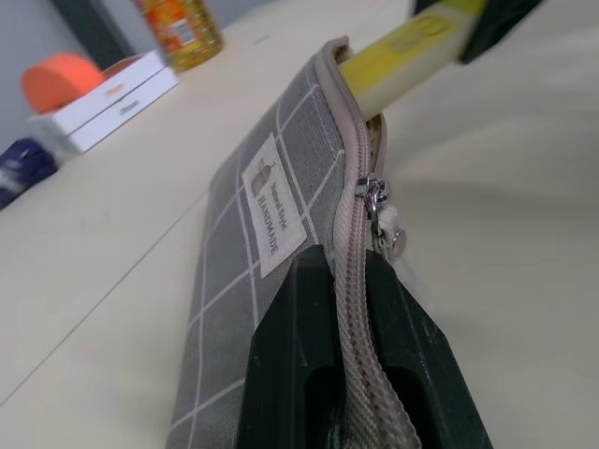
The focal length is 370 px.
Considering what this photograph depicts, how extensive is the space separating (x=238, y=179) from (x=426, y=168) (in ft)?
0.338

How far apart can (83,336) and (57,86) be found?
0.402 meters

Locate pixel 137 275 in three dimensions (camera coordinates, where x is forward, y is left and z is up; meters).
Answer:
(0.236, 0.103, -0.032)

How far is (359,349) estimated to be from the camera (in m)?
0.063

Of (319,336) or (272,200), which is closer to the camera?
(319,336)

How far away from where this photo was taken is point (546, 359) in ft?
0.378

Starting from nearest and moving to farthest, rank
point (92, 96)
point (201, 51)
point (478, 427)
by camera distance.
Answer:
point (478, 427)
point (92, 96)
point (201, 51)

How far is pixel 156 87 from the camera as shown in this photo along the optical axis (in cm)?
53.4

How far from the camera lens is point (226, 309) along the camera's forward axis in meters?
0.142

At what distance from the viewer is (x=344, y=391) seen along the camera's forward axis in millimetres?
62

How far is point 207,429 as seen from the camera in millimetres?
119

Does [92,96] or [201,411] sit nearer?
[201,411]

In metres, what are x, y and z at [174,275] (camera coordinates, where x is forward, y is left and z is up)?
(0.221, 0.074, -0.030)

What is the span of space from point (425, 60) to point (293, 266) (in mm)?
104

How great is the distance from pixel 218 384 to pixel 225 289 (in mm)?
38

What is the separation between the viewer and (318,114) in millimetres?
132

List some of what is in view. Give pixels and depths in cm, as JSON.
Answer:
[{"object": "white label", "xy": [273, 210], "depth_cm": 13.8}]

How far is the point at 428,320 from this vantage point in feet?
0.222
